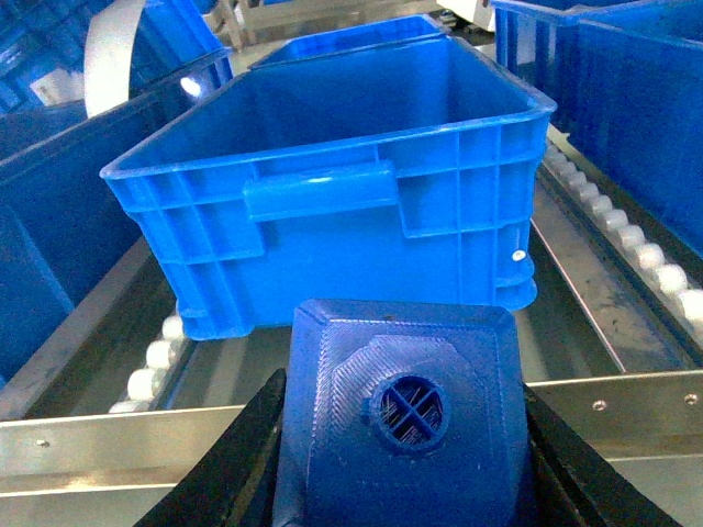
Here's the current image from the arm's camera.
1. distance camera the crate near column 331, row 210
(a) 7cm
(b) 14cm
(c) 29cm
c
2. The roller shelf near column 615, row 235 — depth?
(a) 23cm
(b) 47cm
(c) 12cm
b
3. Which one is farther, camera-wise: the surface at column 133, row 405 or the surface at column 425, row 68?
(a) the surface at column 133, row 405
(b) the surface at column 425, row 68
b
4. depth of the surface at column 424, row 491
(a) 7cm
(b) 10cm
a
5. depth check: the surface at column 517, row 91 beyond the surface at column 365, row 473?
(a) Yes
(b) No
a
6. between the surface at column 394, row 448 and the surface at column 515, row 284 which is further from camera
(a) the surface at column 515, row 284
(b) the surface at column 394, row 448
a
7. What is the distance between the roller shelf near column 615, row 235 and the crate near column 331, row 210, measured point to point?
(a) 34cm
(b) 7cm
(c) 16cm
a
